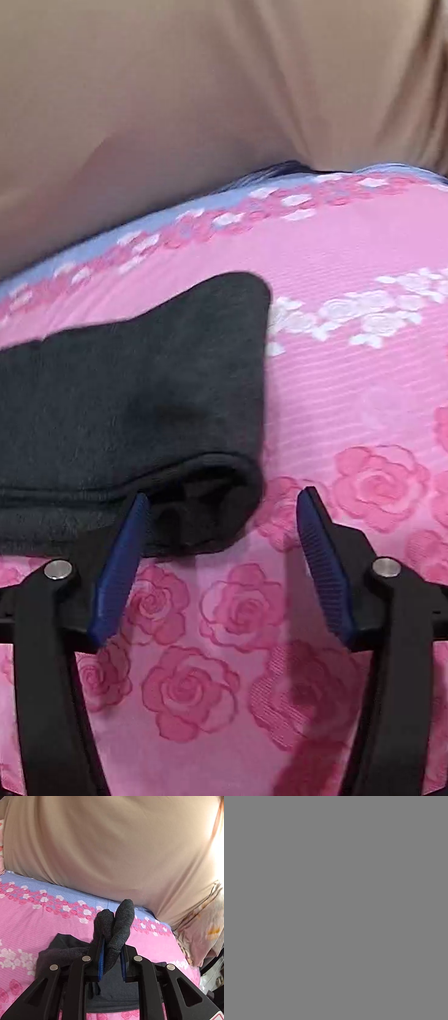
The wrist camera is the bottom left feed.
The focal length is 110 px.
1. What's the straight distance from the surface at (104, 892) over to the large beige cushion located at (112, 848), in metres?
approximately 0.226 m
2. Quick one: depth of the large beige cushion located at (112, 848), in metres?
approximately 0.343 m
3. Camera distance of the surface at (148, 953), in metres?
approximately 0.388 m
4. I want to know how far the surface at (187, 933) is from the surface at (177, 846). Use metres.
approximately 0.569 m
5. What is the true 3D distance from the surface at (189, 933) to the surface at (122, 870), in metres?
approximately 0.612 m
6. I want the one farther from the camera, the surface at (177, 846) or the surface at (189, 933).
the surface at (189, 933)
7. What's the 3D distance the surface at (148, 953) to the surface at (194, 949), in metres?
approximately 0.445 m
